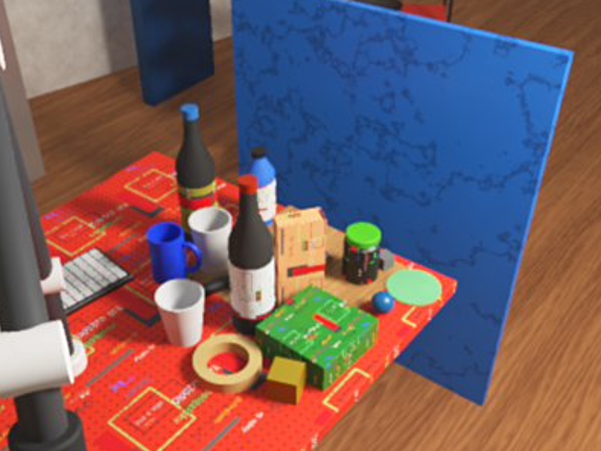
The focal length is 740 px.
Of the two, the block at <285, 381> and the coaster at <413, 287>, the one nearest the camera is the block.
From the camera's viewpoint, the closer of the spot at pixel <271, 281> and the spot at pixel <408, 383> is the spot at pixel <271, 281>.
Seen from the camera, the box at <318, 334> lies at a depth of 121 centimetres.
The spot at pixel <157, 162> has a depth from the camera of 176 centimetres.
In this image, the depth of the spot at pixel <81, 221> is roughly 156 centimetres.
The distance separating the box at <318, 334> and the block at <285, 381> is roughly 11 centimetres.
The distance from the camera to the spot at pixel <577, 264> comes out to 251 centimetres.
From the lens, the spot at pixel <302, 317> is about 124 centimetres away.
